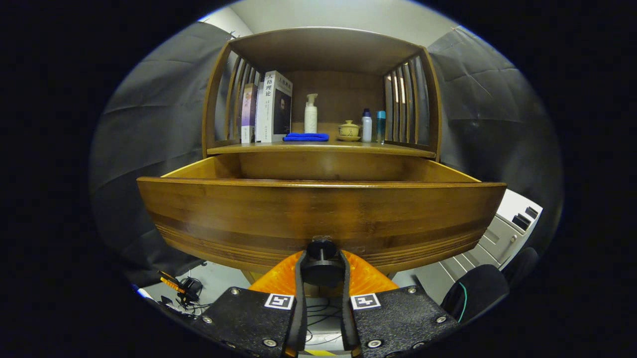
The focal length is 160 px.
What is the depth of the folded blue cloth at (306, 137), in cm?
49.4
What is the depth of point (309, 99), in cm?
48.5
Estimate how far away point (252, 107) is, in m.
0.423
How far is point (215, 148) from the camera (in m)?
0.297
